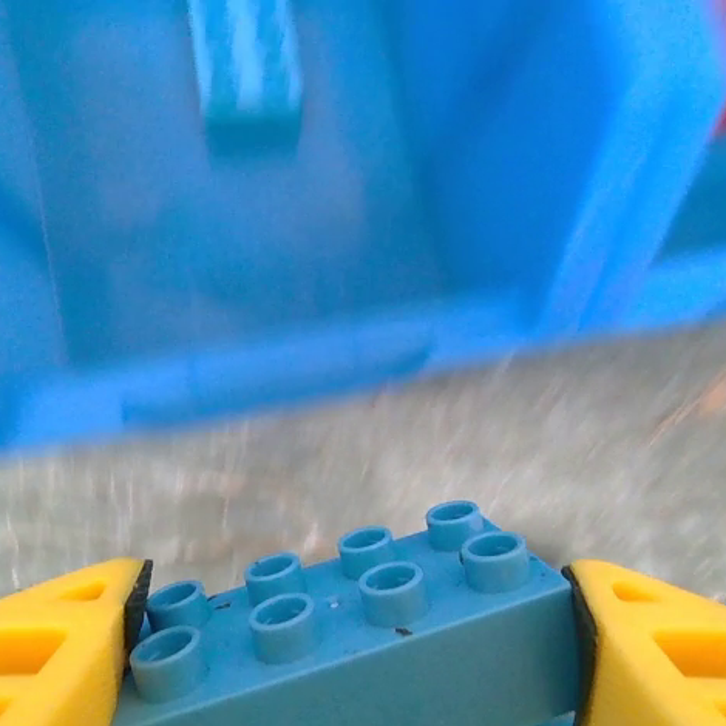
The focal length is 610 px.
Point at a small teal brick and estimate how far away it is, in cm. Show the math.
Position in the image: (431, 634)
Endpoints: (161, 621), (573, 621)
Apparent size = 573 - 161 = 412 px
Real size ≈ 5.7 cm
Depth = focal length × real size / apparent size = 610 × 5.7 / 412 = 8.4 cm
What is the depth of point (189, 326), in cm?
19.7
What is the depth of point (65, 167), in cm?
19.8
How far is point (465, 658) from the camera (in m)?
0.079
